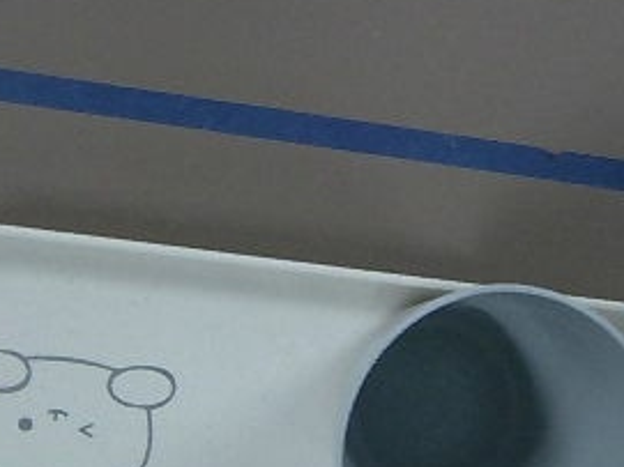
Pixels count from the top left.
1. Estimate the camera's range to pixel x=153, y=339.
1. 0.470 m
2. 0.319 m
2.
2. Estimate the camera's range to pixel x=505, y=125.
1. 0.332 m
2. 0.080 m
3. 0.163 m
1.
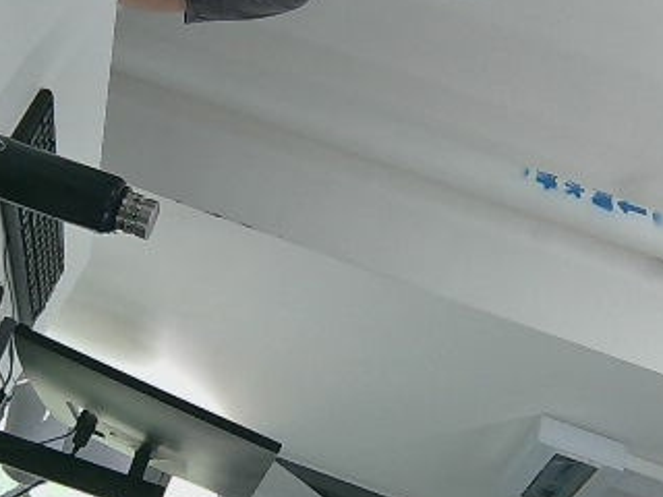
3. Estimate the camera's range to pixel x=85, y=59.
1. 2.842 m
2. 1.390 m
2.
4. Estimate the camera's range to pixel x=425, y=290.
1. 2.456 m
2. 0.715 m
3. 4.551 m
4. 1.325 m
1.
